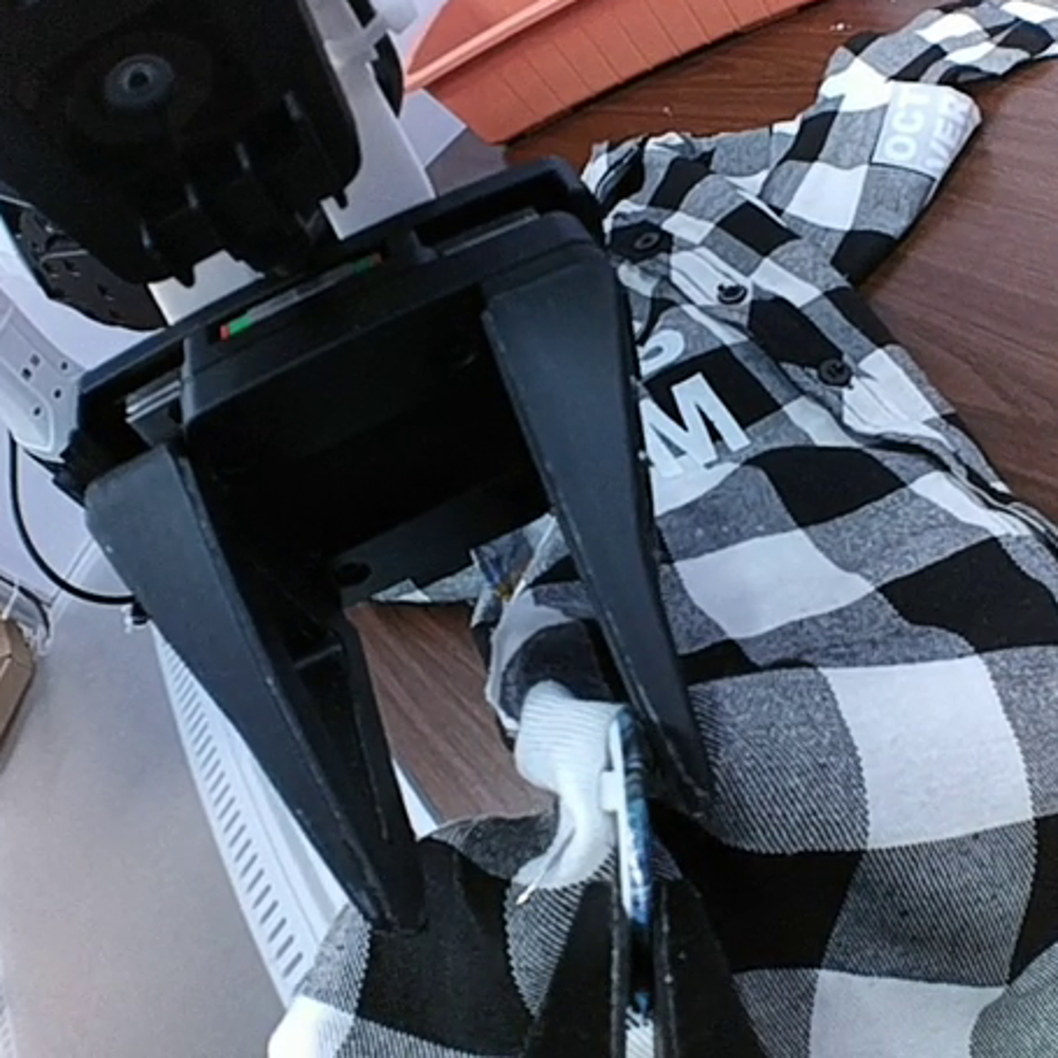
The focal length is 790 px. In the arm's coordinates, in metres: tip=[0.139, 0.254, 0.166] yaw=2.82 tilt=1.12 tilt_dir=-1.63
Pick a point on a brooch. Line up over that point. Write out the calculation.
Brooch: pixel (633, 815)
Spot straight below the gripper: (791, 937)
Offset right in the image ≈ -0.002 m
Offset up in the image ≈ 0.014 m
Image right, in the arm's axes = (cos(yaw), sin(yaw)) = (cos(2.82), sin(2.82)) = (-0.949, 0.316)
Image up, in the arm's axes = (-sin(yaw), cos(yaw)) = (-0.316, -0.949)
Move = offset right × image right + offset up × image up = -0.002 × (-0.949, 0.316) + 0.014 × (-0.316, -0.949) = (-0.003, -0.014) m
Goal = tip + move = (0.139, 0.254) + (-0.003, -0.014) = (0.136, 0.240) m
Distance to move = √((-0.003)² + (-0.014)²) = 0.014 m
Lined up before the move (within 0.02 m)? 0.014 < 0.02, so yes
